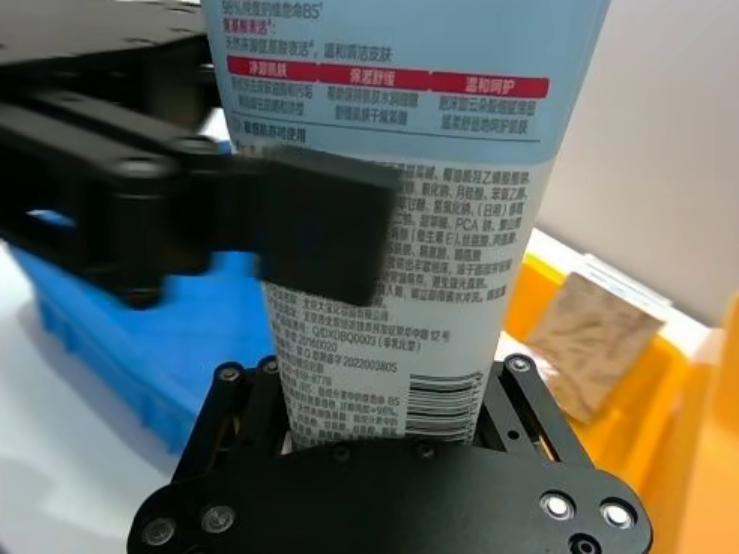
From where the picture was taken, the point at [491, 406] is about 144 mm away.
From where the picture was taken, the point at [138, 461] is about 330 mm away.
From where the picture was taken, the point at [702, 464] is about 431 mm away.
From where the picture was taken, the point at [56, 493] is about 306 mm away.
